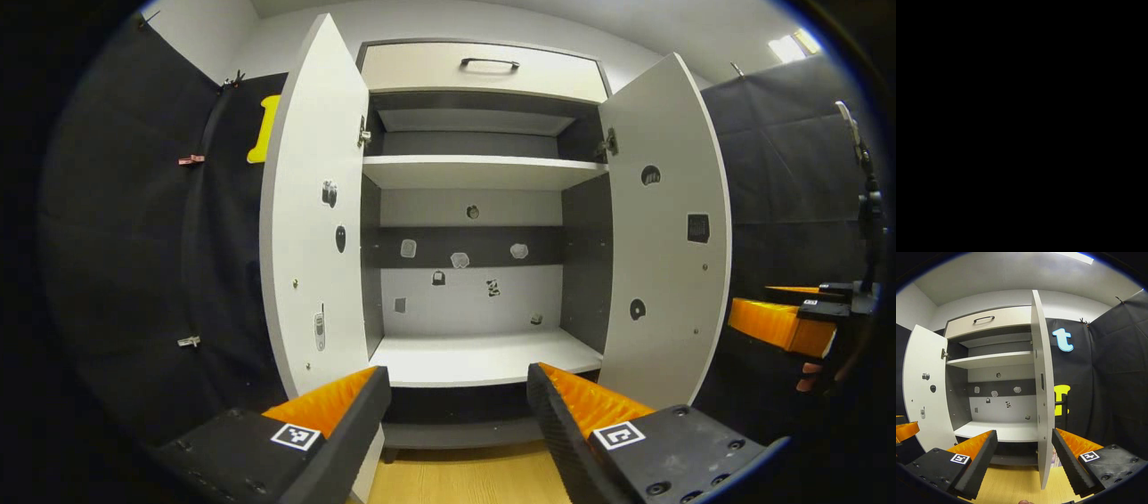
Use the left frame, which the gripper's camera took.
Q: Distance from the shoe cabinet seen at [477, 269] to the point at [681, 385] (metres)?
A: roughly 0.609 metres
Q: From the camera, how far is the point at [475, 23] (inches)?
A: roughly 33.3 inches
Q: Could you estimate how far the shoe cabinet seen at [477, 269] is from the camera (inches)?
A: roughly 31.0 inches
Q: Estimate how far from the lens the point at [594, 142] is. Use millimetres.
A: roughly 513 millimetres
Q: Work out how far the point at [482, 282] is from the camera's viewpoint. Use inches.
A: roughly 31.1 inches
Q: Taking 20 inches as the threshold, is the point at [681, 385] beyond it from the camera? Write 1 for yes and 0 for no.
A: 0
